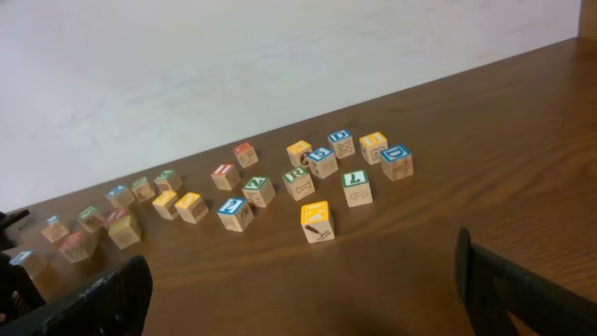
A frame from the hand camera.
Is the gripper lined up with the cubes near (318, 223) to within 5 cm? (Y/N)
N
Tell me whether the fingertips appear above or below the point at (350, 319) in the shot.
above
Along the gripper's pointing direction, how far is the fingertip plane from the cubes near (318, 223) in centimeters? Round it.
19 cm
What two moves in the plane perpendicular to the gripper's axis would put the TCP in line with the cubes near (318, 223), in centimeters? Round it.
right by 2 cm, then down by 12 cm
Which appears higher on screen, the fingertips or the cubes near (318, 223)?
the cubes near (318, 223)
